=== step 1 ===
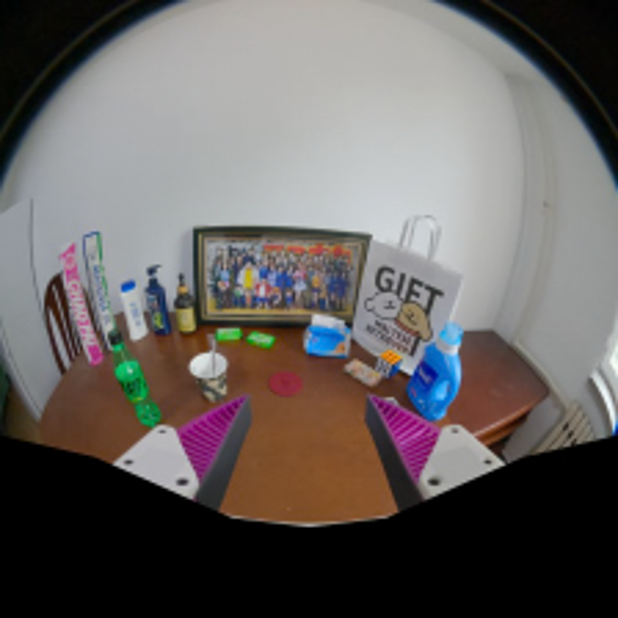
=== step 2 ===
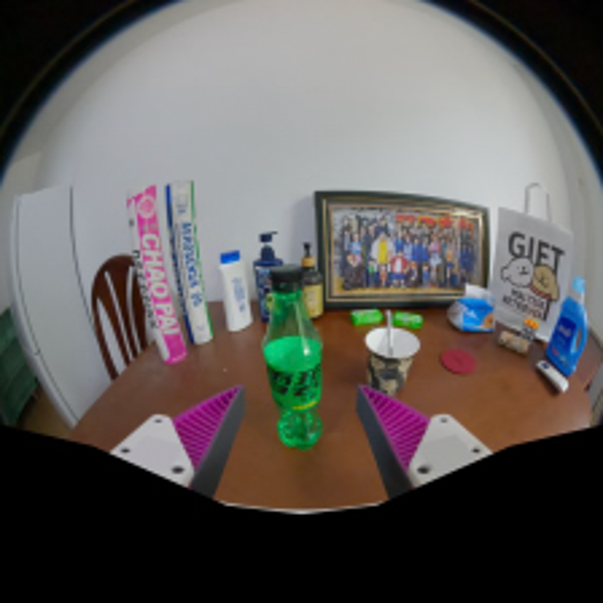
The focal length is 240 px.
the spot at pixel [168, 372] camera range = 44.4 cm
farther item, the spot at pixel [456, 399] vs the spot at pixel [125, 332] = The spot at pixel [125, 332]
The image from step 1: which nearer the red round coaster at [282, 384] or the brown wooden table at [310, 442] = The brown wooden table
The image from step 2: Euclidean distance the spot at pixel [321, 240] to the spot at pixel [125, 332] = 80.7 cm
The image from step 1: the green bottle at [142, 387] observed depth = 38.0 cm
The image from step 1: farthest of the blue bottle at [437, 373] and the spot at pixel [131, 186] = The spot at pixel [131, 186]
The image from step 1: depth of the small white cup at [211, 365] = 56.3 cm
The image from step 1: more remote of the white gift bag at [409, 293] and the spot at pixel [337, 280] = The spot at pixel [337, 280]
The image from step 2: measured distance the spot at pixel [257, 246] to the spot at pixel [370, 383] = 55.4 cm
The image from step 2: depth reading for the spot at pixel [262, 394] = 39.6 cm
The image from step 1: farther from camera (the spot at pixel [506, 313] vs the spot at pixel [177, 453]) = The spot at pixel [506, 313]
